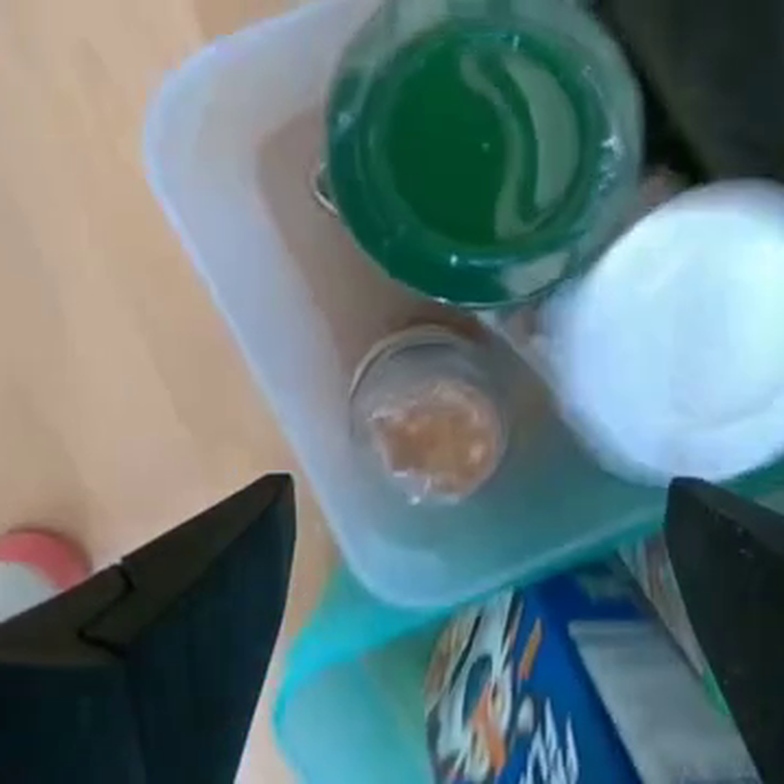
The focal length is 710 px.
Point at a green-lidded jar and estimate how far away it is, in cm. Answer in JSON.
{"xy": [484, 107], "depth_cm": 9.5}
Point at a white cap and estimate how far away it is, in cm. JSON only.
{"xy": [708, 329], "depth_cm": 10.4}
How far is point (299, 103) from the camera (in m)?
0.194
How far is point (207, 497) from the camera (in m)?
0.223
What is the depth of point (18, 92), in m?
0.189
